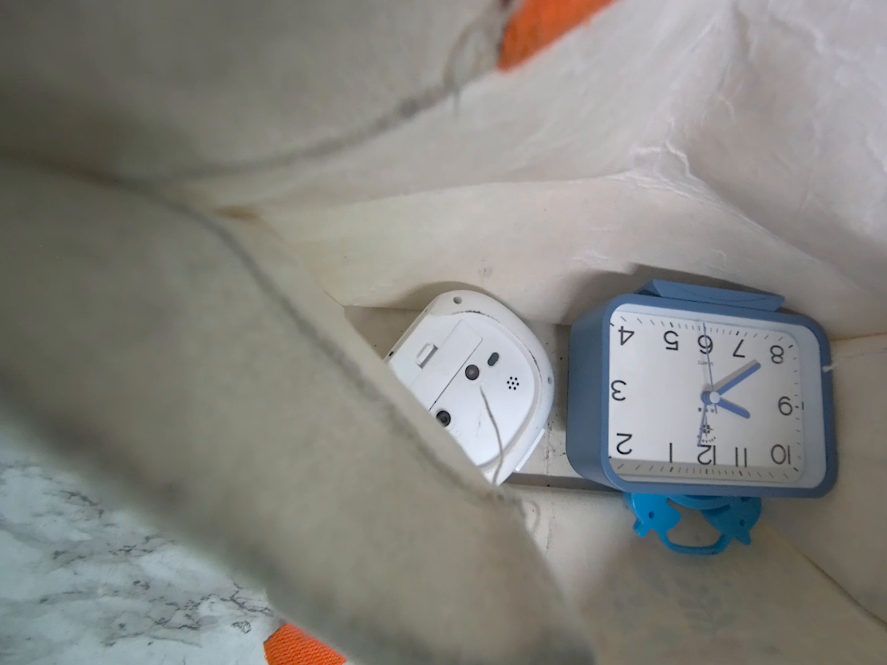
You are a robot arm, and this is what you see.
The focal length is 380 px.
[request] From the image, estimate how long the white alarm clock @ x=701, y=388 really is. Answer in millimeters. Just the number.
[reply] 157
